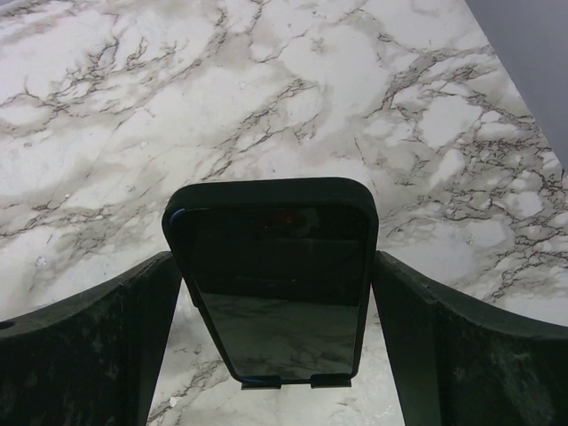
Question: is the black case near (x=311, y=191) left of the gripper? True or false?
Answer: False.

Question: Does the black case near (x=311, y=191) need to move down or up in the image so that it reaches the phone?
Answer: Down.

